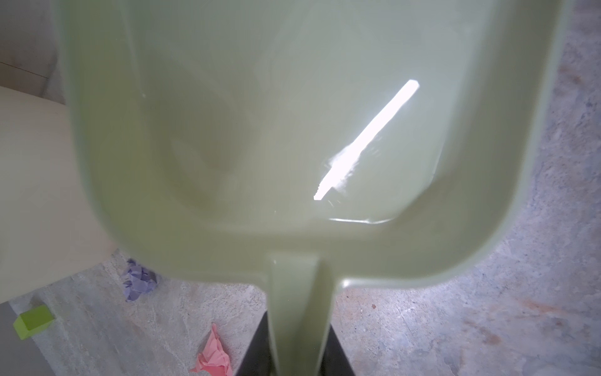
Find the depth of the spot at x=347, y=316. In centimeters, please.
Somewhere near 21.1 centimeters.
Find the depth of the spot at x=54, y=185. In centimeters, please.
Somewhere near 18.5 centimeters.
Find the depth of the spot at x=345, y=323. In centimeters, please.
Somewhere near 21.2 centimeters.
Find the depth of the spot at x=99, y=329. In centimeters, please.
Somewhere near 32.5 centimeters.
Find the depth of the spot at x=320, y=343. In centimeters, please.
Somewhere near 6.9 centimeters.
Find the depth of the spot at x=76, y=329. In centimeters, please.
Somewhere near 34.3 centimeters.
